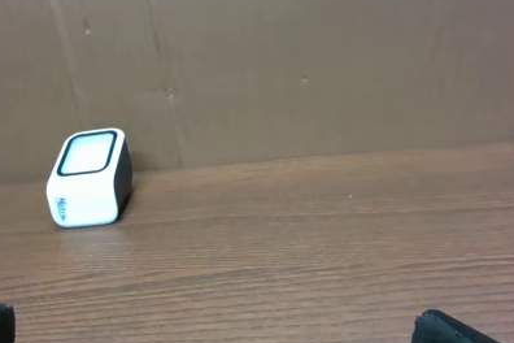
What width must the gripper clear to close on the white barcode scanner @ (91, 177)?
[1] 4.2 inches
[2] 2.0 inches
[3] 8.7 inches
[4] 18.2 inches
1
